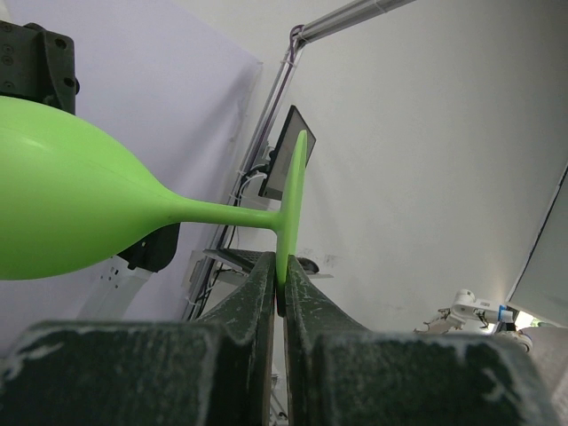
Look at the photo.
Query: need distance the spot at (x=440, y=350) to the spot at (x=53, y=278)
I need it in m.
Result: Somewhere around 0.914 m.
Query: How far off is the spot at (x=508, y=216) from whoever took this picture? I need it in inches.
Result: About 76.0 in from the camera.
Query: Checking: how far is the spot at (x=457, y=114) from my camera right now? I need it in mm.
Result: 1509 mm, roughly.
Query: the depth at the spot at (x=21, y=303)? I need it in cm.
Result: Maybe 74.6 cm.
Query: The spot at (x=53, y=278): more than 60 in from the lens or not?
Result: No
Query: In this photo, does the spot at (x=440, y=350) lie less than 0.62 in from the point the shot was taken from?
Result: No
